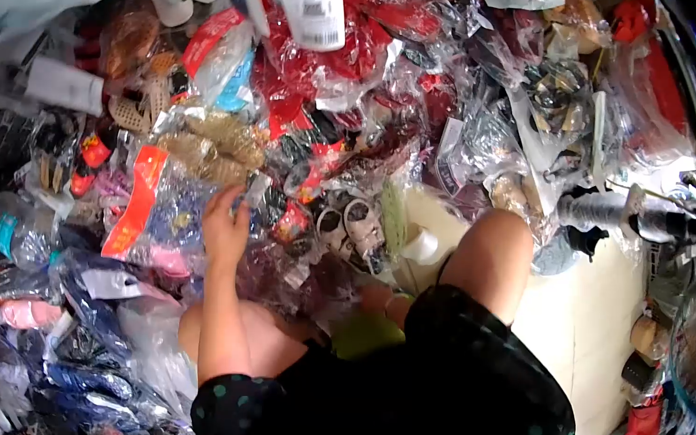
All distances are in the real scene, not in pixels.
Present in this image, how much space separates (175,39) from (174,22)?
0.037 metres

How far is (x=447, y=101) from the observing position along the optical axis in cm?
62.1

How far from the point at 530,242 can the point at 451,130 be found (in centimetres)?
29.9

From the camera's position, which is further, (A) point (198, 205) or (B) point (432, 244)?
(B) point (432, 244)

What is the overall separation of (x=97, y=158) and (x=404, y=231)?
31.88 inches

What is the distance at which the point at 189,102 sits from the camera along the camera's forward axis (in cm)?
51.3

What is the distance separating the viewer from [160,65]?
1.452 feet

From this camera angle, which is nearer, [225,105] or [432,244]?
[225,105]

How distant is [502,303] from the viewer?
42.4cm

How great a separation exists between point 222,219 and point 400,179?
489 millimetres

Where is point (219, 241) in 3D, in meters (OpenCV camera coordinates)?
(-0.183, 0.034, 0.383)

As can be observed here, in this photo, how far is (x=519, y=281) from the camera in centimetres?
41.3

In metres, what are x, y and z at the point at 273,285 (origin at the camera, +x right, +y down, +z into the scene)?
(-0.175, 0.162, 0.662)

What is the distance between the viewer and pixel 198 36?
0.379 m

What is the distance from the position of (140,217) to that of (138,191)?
0.161 feet

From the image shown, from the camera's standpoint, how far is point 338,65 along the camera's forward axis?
437mm

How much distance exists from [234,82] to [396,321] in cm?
56.0

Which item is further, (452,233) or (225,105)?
(452,233)

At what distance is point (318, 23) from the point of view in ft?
0.517

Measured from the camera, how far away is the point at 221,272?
37.8cm

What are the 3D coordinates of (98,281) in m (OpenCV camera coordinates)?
(-0.508, 0.125, 0.418)
